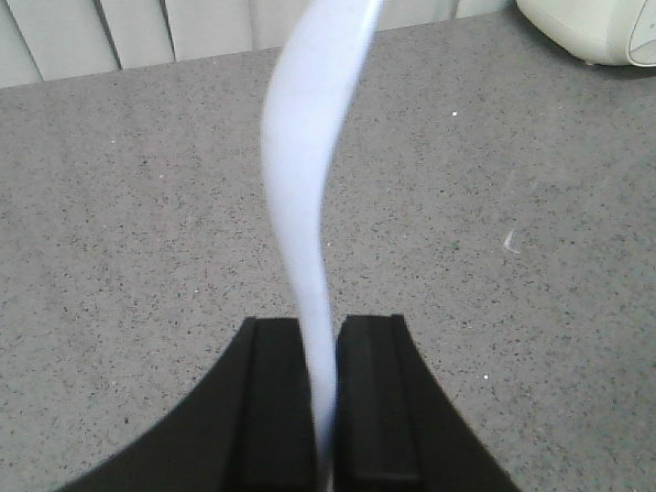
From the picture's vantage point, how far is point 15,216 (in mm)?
473

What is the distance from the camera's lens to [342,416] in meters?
0.089

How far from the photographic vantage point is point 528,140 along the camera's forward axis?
54.9cm

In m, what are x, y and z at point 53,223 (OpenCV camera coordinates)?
(-0.236, -0.019, 0.468)

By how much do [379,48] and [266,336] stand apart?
0.608 metres

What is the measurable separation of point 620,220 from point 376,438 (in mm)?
475

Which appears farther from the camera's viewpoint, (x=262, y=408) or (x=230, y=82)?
(x=230, y=82)

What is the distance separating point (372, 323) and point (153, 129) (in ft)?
1.627

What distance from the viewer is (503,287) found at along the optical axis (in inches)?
17.22

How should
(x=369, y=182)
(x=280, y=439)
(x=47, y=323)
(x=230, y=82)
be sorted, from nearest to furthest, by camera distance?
(x=280, y=439)
(x=47, y=323)
(x=369, y=182)
(x=230, y=82)

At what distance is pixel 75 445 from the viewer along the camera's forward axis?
0.356 metres

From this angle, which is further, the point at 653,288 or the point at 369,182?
the point at 369,182

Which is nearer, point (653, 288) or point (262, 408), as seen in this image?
point (262, 408)

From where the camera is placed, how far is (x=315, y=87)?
0.087 metres

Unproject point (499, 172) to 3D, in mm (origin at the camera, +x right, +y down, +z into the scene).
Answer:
(163, -71, 519)

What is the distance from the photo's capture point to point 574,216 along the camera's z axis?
486 mm

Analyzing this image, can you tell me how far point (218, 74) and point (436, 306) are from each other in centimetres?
36.9

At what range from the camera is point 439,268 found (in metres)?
0.448

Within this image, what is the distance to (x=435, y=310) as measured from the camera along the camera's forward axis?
42.3 cm

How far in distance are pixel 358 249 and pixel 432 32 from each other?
1.187 feet

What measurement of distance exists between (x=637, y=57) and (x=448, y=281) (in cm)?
35.7

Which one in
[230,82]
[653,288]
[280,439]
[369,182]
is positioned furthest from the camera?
[230,82]

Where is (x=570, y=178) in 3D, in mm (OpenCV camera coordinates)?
(228, -64, 515)
